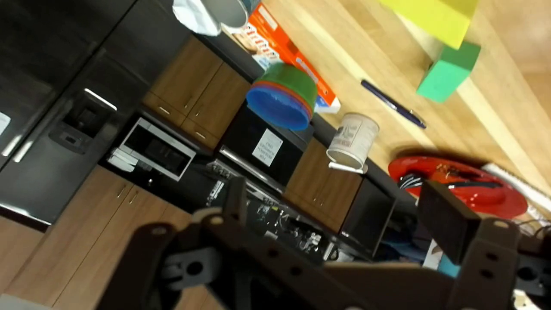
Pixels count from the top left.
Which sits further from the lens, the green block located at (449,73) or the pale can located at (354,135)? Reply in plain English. It's the pale can.
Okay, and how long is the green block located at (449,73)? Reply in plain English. Maybe 8.0 centimeters.
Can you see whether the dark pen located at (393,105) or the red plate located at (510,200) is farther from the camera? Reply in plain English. The red plate lies farther out.
